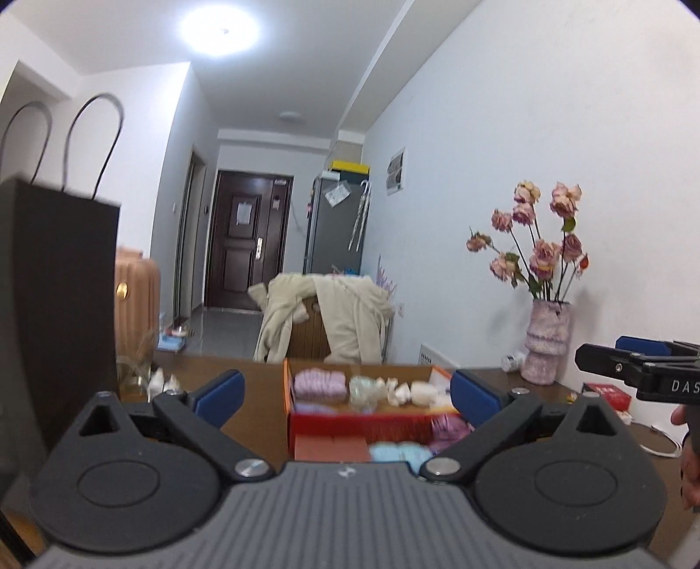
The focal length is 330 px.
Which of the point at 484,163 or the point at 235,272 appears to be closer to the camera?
the point at 484,163

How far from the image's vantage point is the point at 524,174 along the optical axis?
3.335ft

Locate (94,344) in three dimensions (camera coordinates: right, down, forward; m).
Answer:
(-0.297, 0.061, 0.293)

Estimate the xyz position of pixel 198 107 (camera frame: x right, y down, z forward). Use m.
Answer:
(-1.641, -2.005, 2.872)

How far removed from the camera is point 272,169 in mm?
4541

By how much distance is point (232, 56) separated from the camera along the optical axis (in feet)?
7.190

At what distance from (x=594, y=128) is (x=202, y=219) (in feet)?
14.498

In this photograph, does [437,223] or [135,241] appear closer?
[437,223]

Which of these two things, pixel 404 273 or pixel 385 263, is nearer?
pixel 404 273

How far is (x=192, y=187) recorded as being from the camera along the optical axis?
370.6 cm

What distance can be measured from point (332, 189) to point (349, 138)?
1.039 meters

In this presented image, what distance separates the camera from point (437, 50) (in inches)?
67.55

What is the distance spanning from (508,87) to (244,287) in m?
4.320

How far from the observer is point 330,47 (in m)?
2.071

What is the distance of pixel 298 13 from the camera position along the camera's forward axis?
5.352ft

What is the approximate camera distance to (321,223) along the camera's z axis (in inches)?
124.22

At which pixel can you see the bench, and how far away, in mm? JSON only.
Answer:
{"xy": [258, 407], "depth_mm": 541}

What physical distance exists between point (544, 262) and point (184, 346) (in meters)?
2.959
